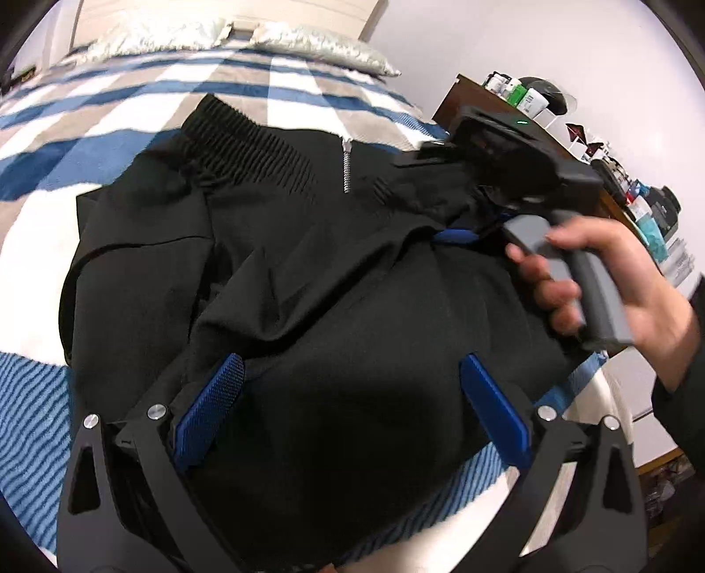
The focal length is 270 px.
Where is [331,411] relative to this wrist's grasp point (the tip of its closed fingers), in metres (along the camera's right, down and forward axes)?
(-0.008, 0.018, -0.026)

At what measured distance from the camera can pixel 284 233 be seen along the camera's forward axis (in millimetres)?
168

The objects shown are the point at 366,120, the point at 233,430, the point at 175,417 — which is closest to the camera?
the point at 175,417

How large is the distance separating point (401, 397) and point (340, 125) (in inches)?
18.42

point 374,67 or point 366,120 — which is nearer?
point 366,120

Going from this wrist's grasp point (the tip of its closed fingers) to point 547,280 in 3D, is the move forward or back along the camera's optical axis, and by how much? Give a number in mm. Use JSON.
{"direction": "forward", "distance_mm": 38}

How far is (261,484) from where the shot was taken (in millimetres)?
82

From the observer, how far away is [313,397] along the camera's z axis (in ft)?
0.347

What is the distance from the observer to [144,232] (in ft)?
0.417

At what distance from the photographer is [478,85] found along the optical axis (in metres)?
0.843

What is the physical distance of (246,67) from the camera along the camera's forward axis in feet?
1.815

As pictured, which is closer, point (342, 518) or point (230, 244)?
point (342, 518)

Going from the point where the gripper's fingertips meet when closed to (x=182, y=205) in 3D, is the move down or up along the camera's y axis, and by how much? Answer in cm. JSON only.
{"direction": "up", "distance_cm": 8.7}

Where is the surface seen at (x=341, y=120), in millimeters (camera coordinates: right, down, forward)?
(-16, -312, 451)

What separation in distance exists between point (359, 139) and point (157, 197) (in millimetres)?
361

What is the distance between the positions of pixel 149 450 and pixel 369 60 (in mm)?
1351

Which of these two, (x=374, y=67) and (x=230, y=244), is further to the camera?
(x=374, y=67)

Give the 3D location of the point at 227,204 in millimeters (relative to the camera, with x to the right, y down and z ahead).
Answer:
(-86, -56, 170)

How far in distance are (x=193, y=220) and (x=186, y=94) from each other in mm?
422

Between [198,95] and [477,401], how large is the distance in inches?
22.55

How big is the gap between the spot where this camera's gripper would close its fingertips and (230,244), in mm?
99

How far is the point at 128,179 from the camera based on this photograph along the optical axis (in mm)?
129

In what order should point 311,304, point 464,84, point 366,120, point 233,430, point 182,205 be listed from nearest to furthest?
point 233,430
point 311,304
point 182,205
point 366,120
point 464,84

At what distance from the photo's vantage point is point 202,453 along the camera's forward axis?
2.60 inches

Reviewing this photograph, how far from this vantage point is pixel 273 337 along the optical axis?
0.114 m

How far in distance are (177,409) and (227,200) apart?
14.6 cm

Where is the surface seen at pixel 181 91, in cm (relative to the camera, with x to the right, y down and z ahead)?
(-32.4, -36.9, 34.4)
